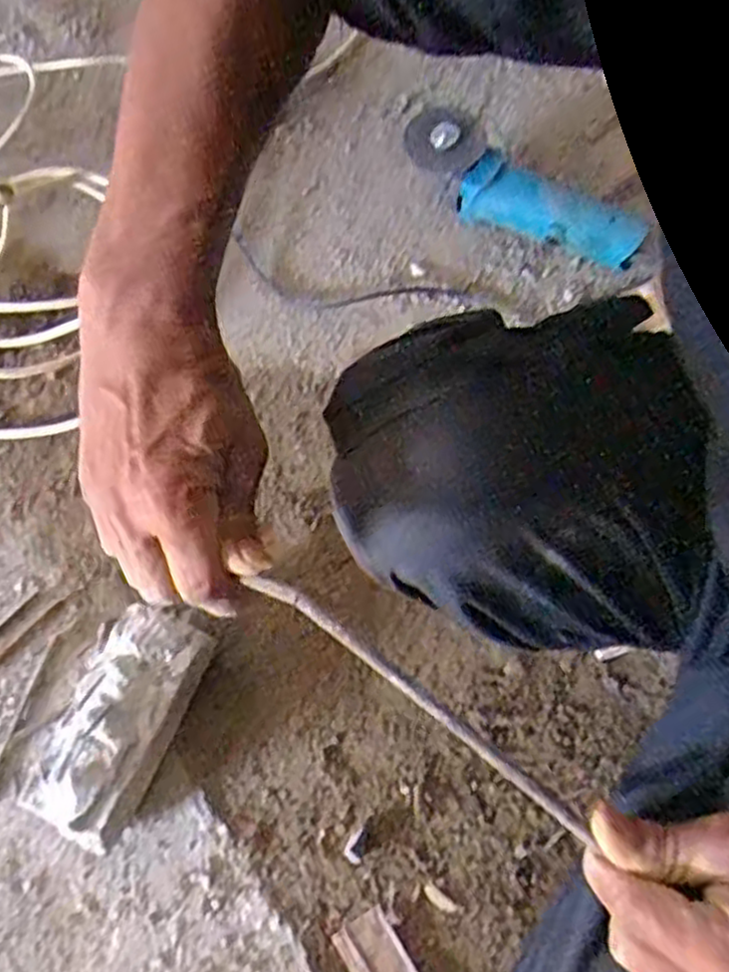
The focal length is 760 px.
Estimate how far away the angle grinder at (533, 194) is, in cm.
83.7
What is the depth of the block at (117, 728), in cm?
63.7
